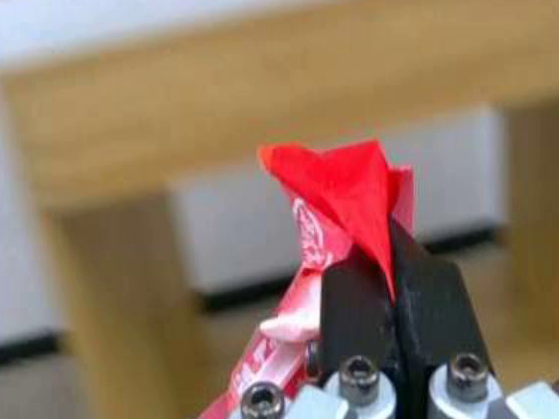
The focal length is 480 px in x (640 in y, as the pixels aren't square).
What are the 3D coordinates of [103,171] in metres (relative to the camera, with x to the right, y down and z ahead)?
(-0.133, -0.021, 0.393)

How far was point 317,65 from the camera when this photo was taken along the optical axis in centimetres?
37.2

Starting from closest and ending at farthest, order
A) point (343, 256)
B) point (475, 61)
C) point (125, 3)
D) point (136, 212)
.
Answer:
point (343, 256) < point (475, 61) < point (136, 212) < point (125, 3)

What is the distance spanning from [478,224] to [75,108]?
907mm

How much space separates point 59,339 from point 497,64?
1005 mm

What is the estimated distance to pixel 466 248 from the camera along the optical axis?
106.1 centimetres

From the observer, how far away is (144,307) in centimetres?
58.3

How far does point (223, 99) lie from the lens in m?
0.379

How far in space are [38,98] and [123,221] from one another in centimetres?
18.8

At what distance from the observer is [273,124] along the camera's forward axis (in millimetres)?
383

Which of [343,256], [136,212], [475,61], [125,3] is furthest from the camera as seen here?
[125,3]

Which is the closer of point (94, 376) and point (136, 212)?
point (94, 376)

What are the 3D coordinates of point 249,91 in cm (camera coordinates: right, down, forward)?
(-2.1, -6.6, 37.7)

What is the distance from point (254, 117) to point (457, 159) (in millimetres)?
761

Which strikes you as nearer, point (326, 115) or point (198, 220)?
point (326, 115)

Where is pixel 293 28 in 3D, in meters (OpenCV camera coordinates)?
(0.012, -0.101, 0.367)

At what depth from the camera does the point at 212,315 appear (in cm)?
105.6

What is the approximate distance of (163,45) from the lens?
0.373 meters

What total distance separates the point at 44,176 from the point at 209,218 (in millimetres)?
624

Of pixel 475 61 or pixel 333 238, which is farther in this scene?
pixel 475 61

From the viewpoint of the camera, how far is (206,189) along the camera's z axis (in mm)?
1014

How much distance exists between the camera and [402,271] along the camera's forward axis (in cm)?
11.9

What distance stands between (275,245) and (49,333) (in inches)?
19.67
